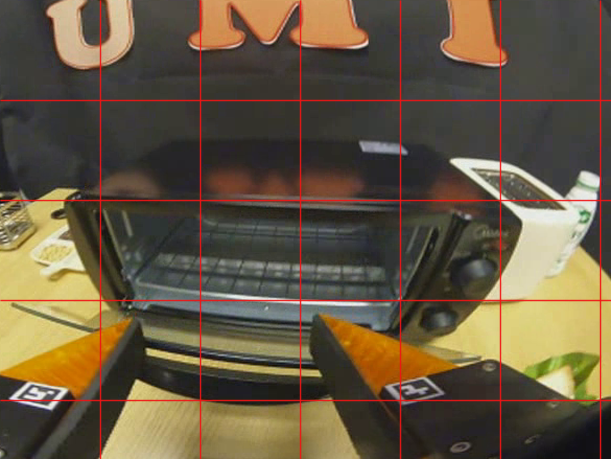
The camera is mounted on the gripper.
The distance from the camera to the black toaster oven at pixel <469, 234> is 0.240m.
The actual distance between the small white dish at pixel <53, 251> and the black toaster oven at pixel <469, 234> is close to 0.561m.
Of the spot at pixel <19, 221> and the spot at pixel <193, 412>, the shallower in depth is the spot at pixel <193, 412>.
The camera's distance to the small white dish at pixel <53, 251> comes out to 0.439m.
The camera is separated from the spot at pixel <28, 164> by 0.731m.
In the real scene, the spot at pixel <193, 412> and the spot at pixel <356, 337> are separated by 0.214m, point to point.
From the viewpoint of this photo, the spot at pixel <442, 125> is 0.620m away.
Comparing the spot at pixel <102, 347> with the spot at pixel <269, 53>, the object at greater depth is the spot at pixel <269, 53>.
